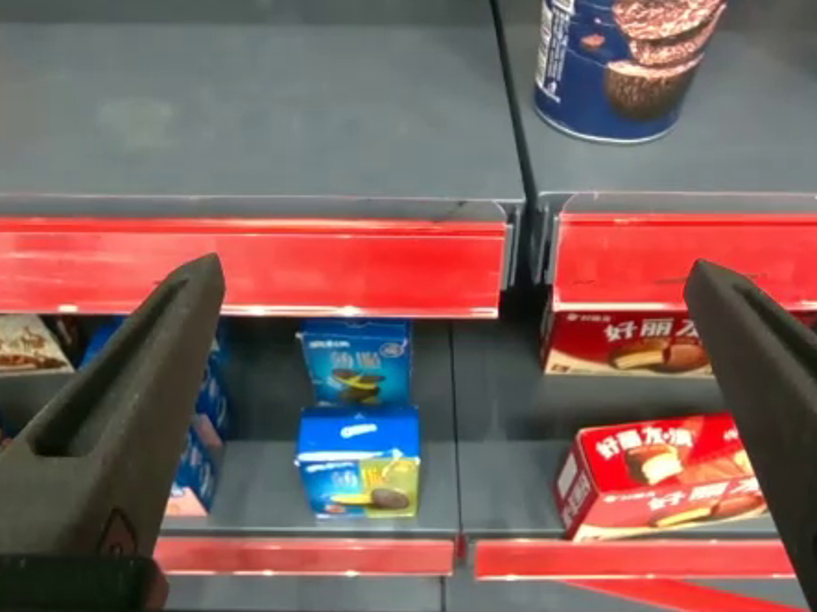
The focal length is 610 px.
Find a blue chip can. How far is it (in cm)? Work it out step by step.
Position in the image: (629, 11)
Opposite edges: (539, 53), (703, 53)
Apparent size = 703 - 539 = 164 px
True size: about 6.5 cm
Depth = focal length * true size / apparent size = 610 * 6.5 / 164 = 24.2 cm
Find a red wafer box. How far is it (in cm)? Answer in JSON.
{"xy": [659, 476], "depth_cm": 49.0}
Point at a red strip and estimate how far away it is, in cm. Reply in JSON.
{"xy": [674, 596], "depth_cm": 60.2}
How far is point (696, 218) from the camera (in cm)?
24.2
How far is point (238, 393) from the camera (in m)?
0.649
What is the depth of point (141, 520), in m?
0.085
